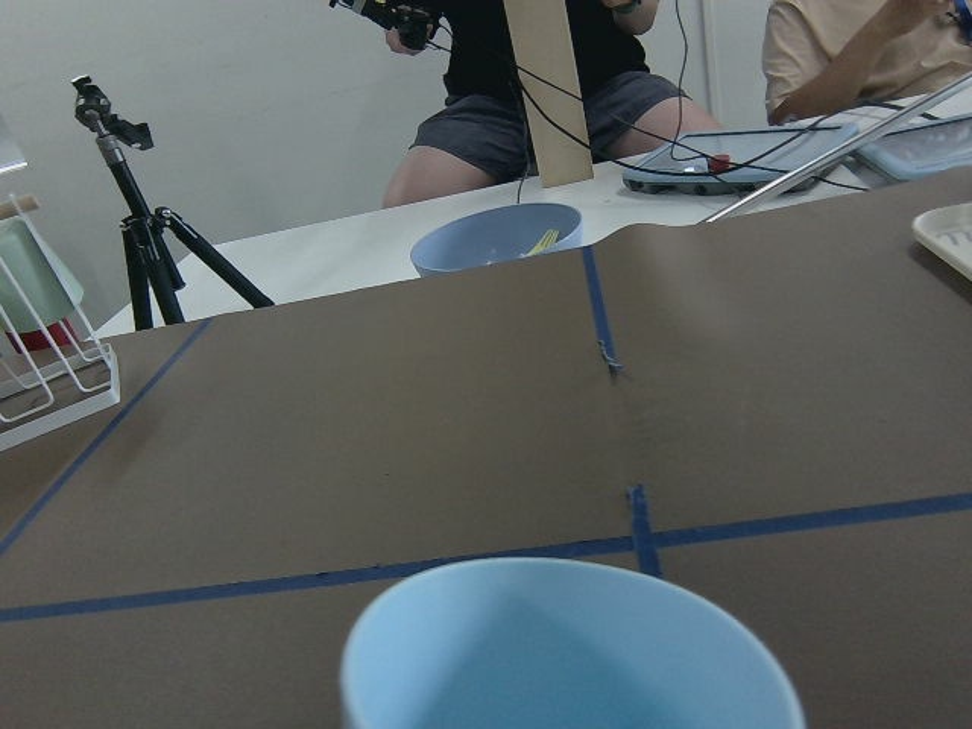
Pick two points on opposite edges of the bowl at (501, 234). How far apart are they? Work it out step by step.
Actual size ≈ 19.6 cm
Edge pixels: (412, 252), (581, 218)
Size in the image = √((581 − 412)² + (252 − 218)²) = 172 px
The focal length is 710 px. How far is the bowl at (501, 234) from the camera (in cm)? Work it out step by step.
Distance = focal length × actual size / size in the image = 710 × 19.6 / 172 = 80.9 cm
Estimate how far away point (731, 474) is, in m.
0.373
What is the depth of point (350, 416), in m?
0.520
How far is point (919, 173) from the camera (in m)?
0.847
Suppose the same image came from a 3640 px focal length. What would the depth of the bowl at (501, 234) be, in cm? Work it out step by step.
Distance = focal length × actual size / size in the image = 3640 × 19.6 / 172 = 414.8 cm
